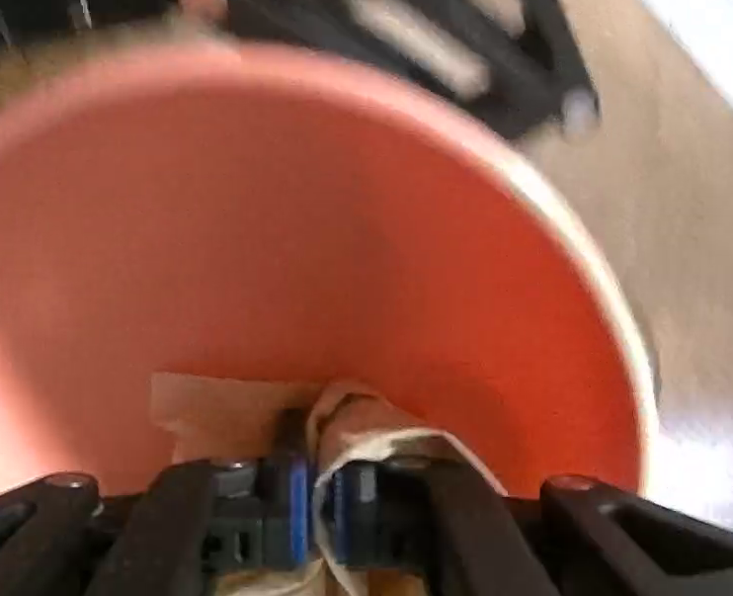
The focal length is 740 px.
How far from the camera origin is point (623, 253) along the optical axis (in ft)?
1.111

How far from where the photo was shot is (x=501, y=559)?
7.6cm

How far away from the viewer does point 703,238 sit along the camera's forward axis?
0.375m

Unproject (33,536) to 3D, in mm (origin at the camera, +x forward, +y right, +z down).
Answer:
(76, -38, 27)

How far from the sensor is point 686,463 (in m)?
0.343

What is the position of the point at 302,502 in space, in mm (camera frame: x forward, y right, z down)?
(107, -9, 30)

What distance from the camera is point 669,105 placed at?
0.379m

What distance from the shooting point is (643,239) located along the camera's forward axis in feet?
1.142

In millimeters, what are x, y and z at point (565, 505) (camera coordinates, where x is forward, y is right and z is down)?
(89, 25, 26)

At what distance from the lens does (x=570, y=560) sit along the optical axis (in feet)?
0.276

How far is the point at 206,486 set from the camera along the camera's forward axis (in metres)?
0.096

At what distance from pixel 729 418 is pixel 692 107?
0.177 meters

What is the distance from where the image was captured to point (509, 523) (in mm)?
86
